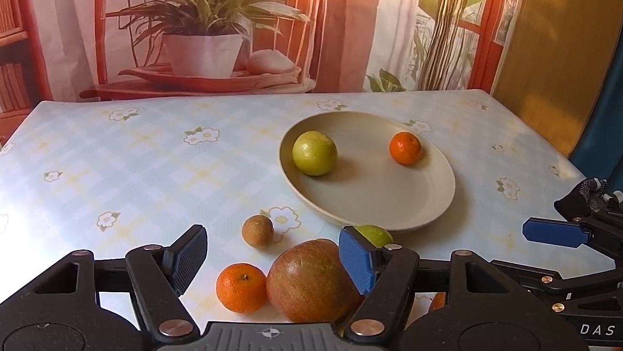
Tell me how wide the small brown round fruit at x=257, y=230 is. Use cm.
2.7 cm
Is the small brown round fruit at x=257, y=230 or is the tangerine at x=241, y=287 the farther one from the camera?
The small brown round fruit
